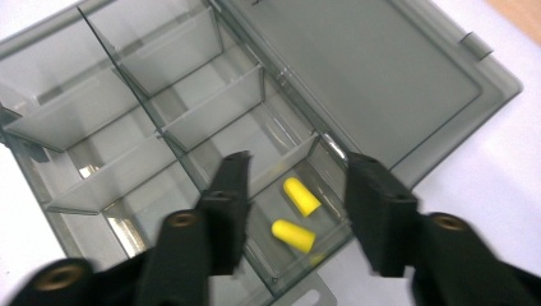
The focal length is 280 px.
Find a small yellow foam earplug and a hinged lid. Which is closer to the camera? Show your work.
Small yellow foam earplug: pixel (306, 202), depth ≈ 16.1 cm
Hinged lid: pixel (402, 82), depth ≈ 19.0 cm
Comparison: 16.1 < 19.0
Answer: small yellow foam earplug
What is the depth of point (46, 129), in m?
0.154
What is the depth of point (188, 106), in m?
0.188
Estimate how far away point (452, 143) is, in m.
0.177
